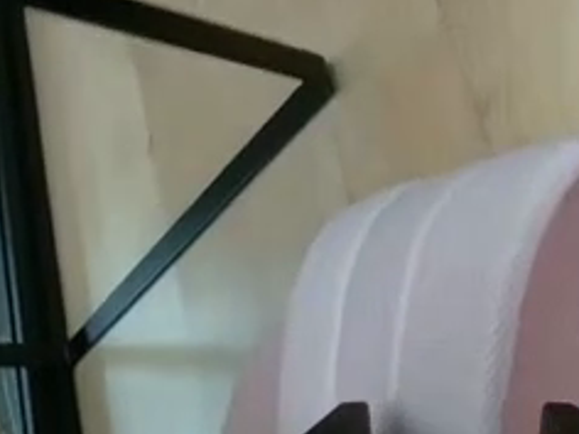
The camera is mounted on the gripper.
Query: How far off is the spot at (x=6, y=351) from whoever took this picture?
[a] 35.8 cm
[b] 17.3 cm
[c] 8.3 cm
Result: [a] 35.8 cm
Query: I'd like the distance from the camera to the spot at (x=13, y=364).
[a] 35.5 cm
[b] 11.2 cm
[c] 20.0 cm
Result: [a] 35.5 cm
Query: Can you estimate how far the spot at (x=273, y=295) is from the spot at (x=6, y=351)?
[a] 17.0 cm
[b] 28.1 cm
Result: [a] 17.0 cm
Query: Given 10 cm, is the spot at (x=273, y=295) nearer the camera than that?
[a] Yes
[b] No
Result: [b] No
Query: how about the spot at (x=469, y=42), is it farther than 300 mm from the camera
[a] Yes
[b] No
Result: [b] No
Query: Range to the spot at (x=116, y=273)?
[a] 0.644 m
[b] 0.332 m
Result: [b] 0.332 m
